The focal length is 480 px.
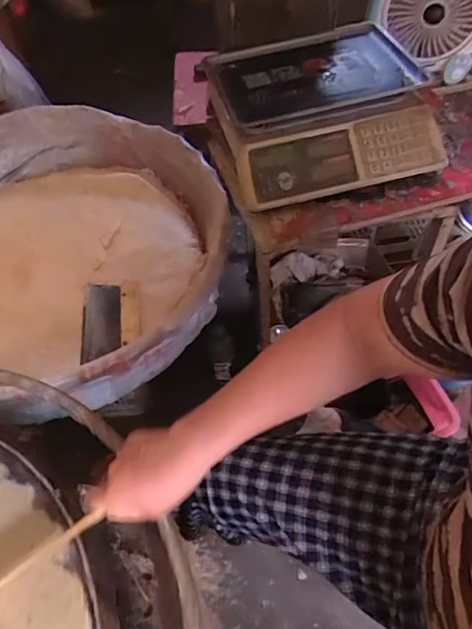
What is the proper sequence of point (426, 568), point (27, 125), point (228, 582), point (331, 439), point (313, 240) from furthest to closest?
point (27, 125) → point (228, 582) → point (313, 240) → point (331, 439) → point (426, 568)

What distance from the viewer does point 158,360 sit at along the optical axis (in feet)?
2.899

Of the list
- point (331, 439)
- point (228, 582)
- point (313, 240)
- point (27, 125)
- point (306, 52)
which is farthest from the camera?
point (27, 125)

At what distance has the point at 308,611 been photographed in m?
0.943

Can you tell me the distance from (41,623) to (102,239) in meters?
0.758

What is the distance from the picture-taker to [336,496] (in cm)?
57.7

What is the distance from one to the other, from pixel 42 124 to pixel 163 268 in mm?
522

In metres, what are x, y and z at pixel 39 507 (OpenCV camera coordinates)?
(-0.221, 0.218, 0.543)

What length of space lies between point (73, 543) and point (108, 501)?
6.4 centimetres

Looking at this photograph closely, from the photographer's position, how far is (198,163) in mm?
1102

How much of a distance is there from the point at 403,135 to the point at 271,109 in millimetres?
212

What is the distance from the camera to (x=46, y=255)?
103.9 centimetres

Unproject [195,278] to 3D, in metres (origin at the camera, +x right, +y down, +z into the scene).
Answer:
(-0.080, -0.072, 0.968)

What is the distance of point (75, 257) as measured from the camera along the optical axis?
3.429 feet

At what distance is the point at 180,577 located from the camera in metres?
0.519

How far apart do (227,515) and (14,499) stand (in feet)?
0.876

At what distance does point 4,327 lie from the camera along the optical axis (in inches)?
37.23

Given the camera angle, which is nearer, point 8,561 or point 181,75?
point 8,561

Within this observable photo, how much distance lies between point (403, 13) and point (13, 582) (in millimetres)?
1093

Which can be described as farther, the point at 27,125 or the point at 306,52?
the point at 27,125

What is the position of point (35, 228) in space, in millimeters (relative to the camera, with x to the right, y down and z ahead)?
(-443, -190, 1065)

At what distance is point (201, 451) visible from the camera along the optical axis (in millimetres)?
482

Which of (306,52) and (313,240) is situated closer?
(313,240)
